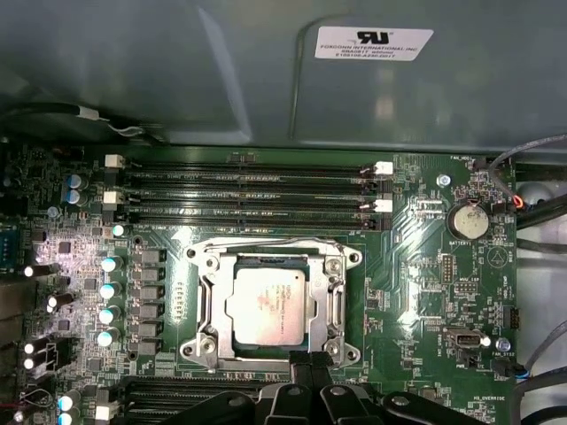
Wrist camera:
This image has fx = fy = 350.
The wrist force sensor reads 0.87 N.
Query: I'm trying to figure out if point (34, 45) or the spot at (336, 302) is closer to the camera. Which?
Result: Point (34, 45).
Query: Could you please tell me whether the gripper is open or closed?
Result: The gripper looks closed.
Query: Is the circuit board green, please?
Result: Yes, the circuit board is green.
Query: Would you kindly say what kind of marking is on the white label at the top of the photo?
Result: Black printed text and a logo
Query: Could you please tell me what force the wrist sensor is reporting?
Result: The wrist force sensor is reporting 0.87 N.
